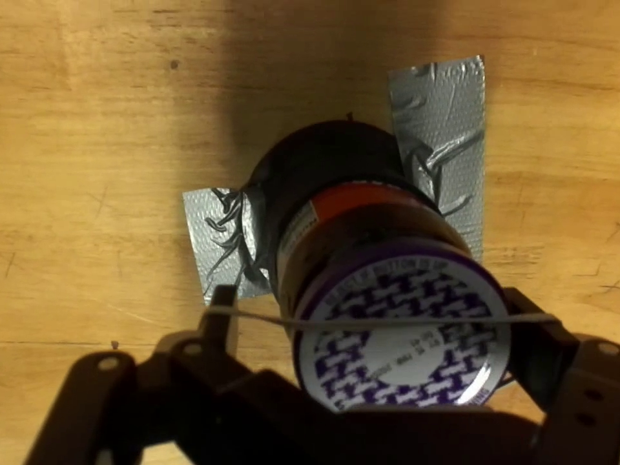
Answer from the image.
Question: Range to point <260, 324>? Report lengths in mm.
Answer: 289 mm.

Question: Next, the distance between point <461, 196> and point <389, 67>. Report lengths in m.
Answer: 0.081 m.

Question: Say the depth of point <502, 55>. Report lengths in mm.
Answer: 243 mm.

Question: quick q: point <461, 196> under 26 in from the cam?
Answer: Yes.

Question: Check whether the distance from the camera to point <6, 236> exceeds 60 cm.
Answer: No.

